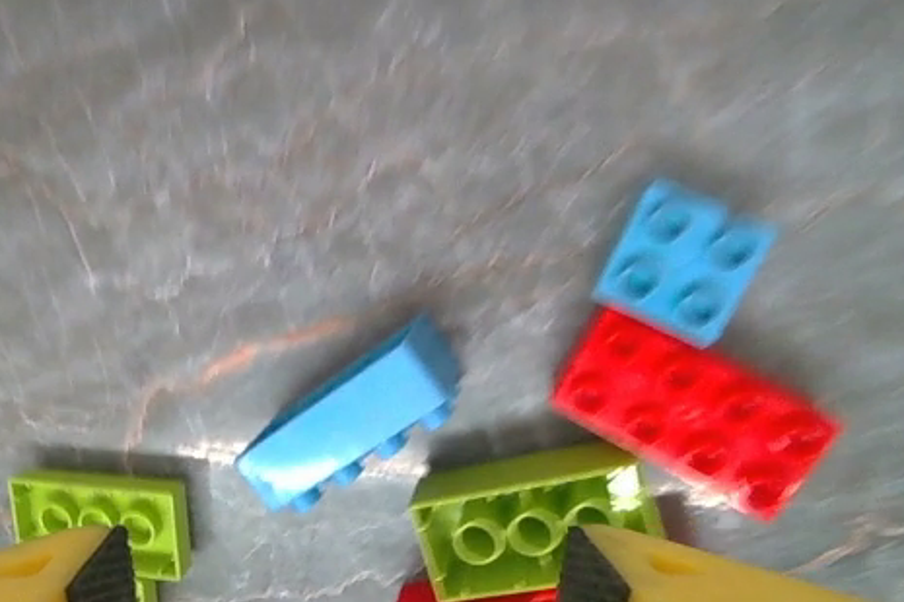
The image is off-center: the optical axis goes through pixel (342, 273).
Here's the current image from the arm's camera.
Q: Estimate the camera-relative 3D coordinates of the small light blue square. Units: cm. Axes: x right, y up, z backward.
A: (8.5, 0.3, -18.8)
